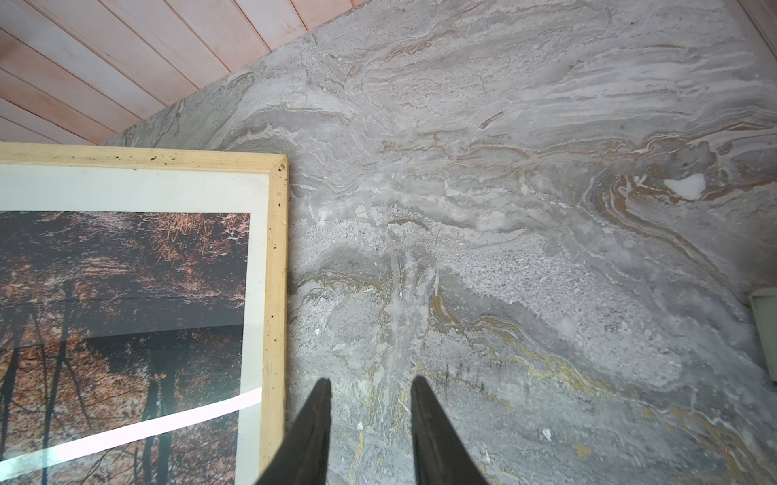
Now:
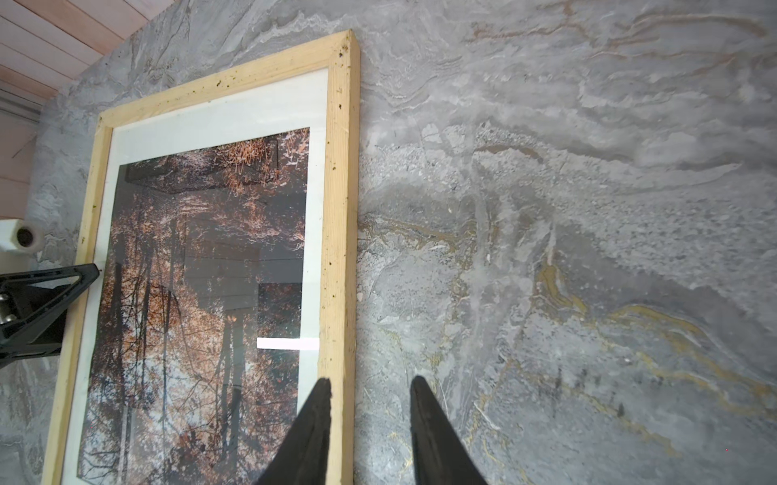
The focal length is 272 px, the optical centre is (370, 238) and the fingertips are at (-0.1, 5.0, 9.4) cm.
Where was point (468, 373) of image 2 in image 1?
[393, 378]
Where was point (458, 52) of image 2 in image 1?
[375, 159]
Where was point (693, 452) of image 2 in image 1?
[520, 406]
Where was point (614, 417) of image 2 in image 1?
[479, 392]
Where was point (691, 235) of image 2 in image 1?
[507, 271]
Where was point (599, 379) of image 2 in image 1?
[469, 368]
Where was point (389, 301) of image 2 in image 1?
[338, 333]
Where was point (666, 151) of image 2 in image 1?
[491, 222]
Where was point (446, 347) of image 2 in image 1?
[378, 361]
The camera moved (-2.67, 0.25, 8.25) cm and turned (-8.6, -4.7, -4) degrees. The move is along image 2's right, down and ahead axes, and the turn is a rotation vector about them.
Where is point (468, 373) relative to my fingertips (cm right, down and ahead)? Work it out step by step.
In image 1: (393, 378)
Lens distortion: small
With the camera's turn undone = (393, 378) rotated by (8.6, 4.7, 4) degrees = (406, 333)
Shift in x = 406 - 468 = -62 px
Pixels from centre = 406 - 370 = 36 px
Depth = (focal length · move right - pixels from centre · move ahead) / shift = (272 · (-2.67) - 36 · 8.25) / (-62) = (-726.24 - 297) / (-62) = -1023.24 / (-62) = 16.5 cm
Right of the camera ≈ 6.0 cm
Down from the camera ≈ 7.7 cm
From the fingertips = (right, down, depth) - fingertips = (6.0, 7.7, 16.5) - (-0.1, 5.0, 9.4) = (6.1, 2.7, 7.1) cm
Between the fingers? no
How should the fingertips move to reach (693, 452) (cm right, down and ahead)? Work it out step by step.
In image 1: (520, 406)
Lens distortion: small
With the camera's turn undone = (520, 406) rotated by (8.6, 4.7, 4) degrees = (526, 370)
Shift in x = 526 - 693 = -167 px
Pixels from centre = 526 - 370 = 156 px
Depth = (focal length · move right - pixels from centre · move ahead) / shift = (272 · (-2.67) - 156 · 8.25) / (-167) = (-726.24 - 1287) / (-167) = -2013.24 / (-167) = 12.1 cm
Right of the camera ≈ 14.4 cm
Down from the camera ≈ 8.9 cm
From the fingertips = (right, down, depth) - fingertips = (14.4, 8.9, 12.1) - (-0.1, 5.0, 9.4) = (14.5, 3.9, 2.7) cm
Between the fingers? no
